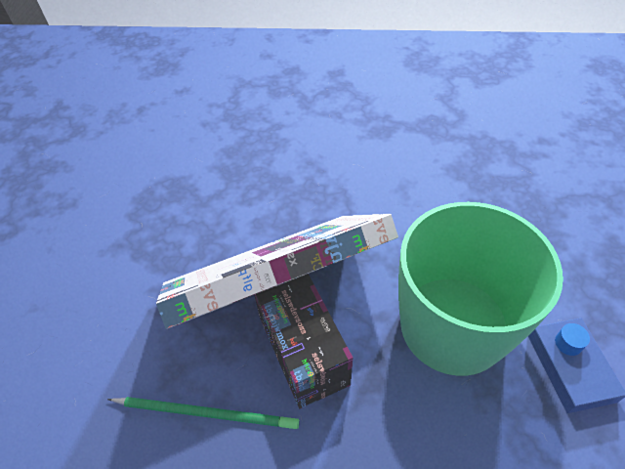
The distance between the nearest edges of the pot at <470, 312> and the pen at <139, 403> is 10.1 cm.
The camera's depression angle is 52°.
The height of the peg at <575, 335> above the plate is 1.4 cm.
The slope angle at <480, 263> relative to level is 82°.
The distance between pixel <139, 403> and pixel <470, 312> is 26.6 cm.
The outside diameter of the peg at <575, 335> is 2.0 cm.
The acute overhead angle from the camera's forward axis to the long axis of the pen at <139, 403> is 80°.
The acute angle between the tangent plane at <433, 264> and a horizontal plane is 82°.
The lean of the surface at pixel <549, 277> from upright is 3°.
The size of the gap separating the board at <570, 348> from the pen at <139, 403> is 19.1 cm.
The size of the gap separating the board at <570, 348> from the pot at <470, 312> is 1.4 cm.
